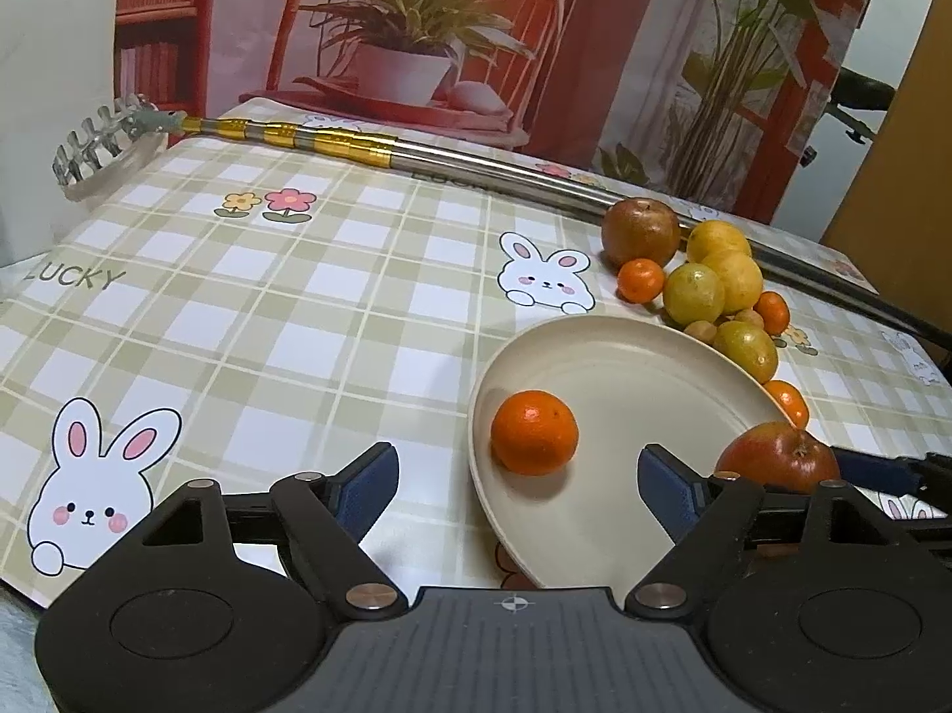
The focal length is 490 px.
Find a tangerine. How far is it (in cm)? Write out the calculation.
Location: (534, 431)
Edges: (489, 433), (579, 433)
Size in the image = 579 - 489 = 90 px
Physical size ≈ 3.9 cm
Distance from the camera = focal length · physical size / size in the image = 490 · 3.9 / 90 = 21.2 cm
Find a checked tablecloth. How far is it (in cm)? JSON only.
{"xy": [314, 312], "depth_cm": 26.5}
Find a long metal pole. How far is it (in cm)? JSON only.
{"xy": [498, 170], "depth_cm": 43.0}
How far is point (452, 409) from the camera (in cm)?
24.2
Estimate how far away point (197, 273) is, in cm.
25.9
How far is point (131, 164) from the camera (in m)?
0.379
